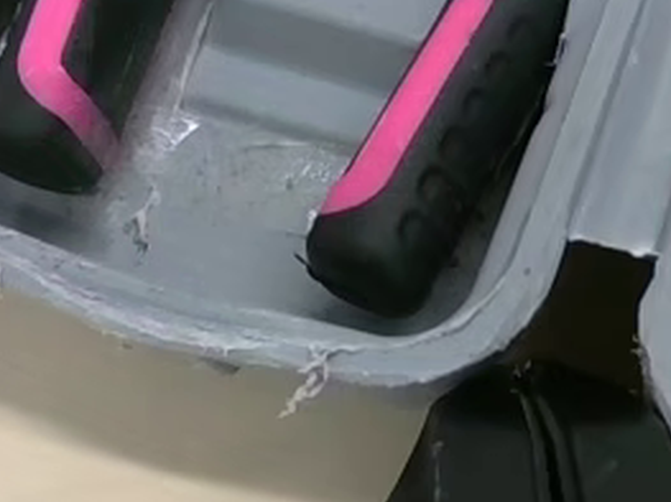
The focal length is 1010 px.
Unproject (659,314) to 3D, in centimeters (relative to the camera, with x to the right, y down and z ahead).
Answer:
(2.5, 0.5, 7.7)

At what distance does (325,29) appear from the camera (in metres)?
0.11

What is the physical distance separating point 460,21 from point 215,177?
3.2 cm

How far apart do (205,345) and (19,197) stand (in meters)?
0.04

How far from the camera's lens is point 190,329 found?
0.285 ft

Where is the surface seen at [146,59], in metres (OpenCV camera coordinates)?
(-0.021, -0.021, 0.116)

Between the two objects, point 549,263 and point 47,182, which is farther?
point 47,182

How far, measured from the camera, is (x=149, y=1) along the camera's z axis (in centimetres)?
11.4

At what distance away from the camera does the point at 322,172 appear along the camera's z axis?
0.357ft

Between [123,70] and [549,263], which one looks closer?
[549,263]

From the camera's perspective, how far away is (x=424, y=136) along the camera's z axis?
9.2 centimetres

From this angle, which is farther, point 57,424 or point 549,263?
point 57,424

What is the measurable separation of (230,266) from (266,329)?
0.074 ft

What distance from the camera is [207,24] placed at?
0.388 feet

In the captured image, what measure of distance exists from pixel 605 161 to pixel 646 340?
0.73 inches

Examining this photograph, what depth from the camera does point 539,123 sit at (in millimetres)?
90

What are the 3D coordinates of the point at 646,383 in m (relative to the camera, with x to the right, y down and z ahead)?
(0.024, 0.010, 0.074)

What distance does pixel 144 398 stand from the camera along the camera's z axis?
112mm

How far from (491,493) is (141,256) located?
54mm

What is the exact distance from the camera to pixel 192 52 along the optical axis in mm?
118
